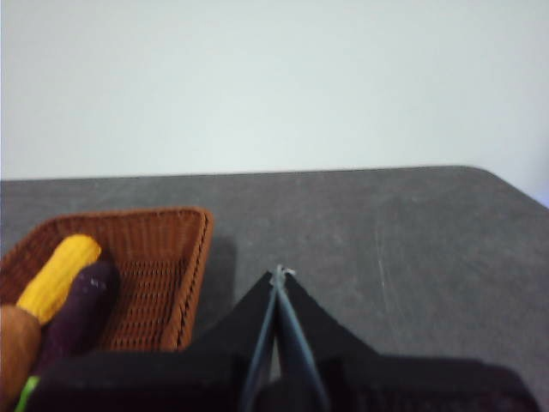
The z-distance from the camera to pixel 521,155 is 77.6cm.
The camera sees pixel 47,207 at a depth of 63.7cm.
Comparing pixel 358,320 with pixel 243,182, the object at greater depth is pixel 243,182.
